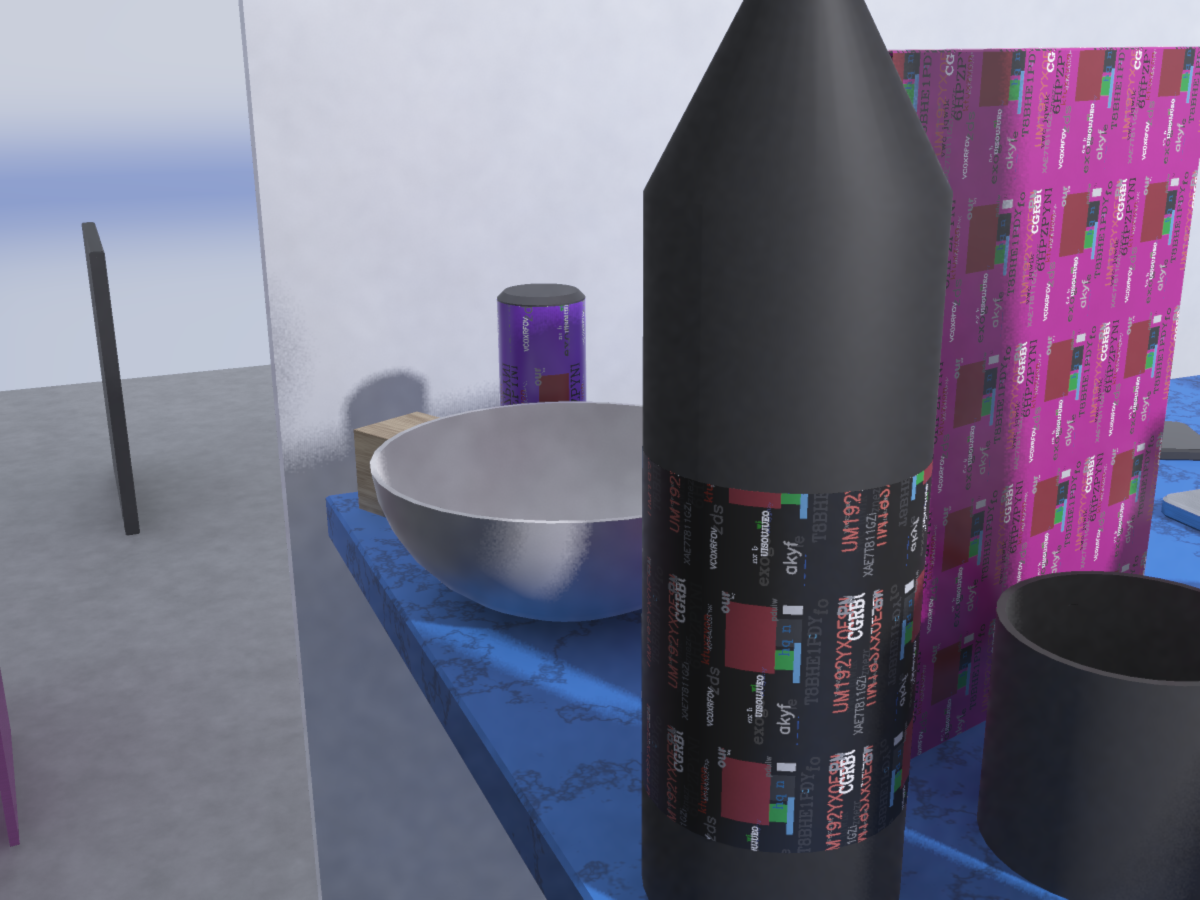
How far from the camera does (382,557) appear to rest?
711 millimetres

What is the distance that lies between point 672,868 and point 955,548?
171 millimetres

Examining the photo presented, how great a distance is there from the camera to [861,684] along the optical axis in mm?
370

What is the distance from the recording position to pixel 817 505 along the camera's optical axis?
0.348m

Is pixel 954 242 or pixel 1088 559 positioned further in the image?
pixel 1088 559

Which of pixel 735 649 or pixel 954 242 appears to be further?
pixel 954 242

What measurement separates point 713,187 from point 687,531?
98 millimetres

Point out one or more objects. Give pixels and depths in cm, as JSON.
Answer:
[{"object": "mug", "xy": [1095, 736], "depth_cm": 40.2}]

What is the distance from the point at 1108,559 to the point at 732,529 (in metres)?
0.284

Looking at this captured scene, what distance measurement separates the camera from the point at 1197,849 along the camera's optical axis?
408 millimetres

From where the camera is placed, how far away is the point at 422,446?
698 mm

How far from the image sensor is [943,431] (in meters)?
0.466

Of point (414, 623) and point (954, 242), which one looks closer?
point (954, 242)

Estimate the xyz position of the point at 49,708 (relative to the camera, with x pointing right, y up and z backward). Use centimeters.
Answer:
(-101.6, -47.7, -233.8)

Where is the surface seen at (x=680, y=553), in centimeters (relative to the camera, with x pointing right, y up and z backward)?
(2.3, -3.0, -37.0)

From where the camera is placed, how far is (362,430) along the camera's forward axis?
76.9 centimetres

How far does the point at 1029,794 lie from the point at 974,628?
0.317 ft

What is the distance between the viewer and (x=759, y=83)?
33.4 cm
